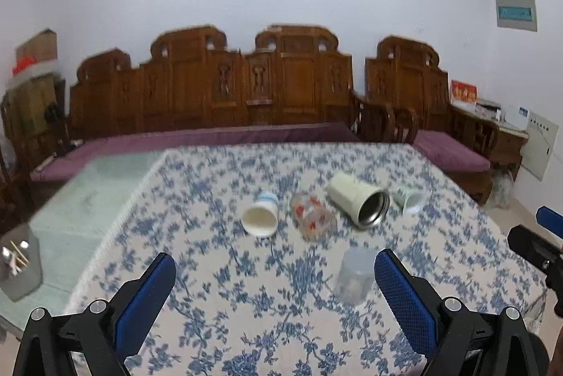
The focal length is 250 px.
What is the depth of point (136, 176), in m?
0.72
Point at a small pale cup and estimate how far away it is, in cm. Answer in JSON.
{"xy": [411, 199], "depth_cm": 52.6}
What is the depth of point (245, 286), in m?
0.38
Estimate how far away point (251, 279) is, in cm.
39.6
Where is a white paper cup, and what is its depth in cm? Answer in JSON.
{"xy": [261, 215], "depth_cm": 47.4}
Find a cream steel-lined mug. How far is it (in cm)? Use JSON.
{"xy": [359, 200], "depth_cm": 46.8}
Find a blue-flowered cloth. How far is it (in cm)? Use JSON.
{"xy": [276, 332], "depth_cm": 30.6}
